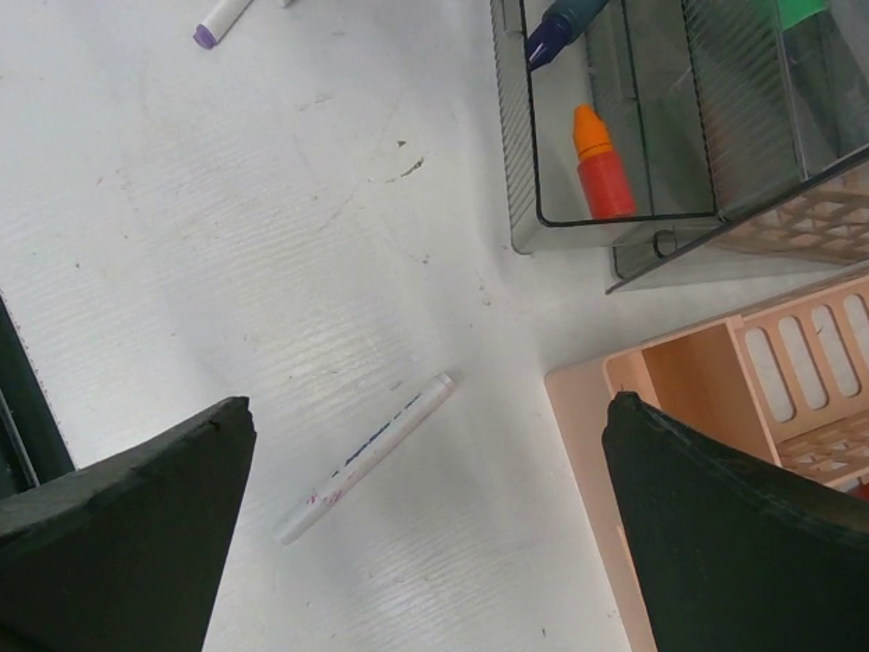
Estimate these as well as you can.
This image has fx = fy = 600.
Would you need to subtract from the yellow cap seen at 591,133's x-coordinate to reach the centre's x?
(A) no
(B) yes
Answer: (B) yes
To get the orange bottle seen at 599,170 closer to the gripper, should someone slide it right or left in the camera image?
(A) right
(B) left
Answer: (B) left
The peach file rack seen at 865,368 sits toward which compass direction, east or west, if this photo was taken with the camera level and looking north?
(A) west
(B) east
Answer: (B) east
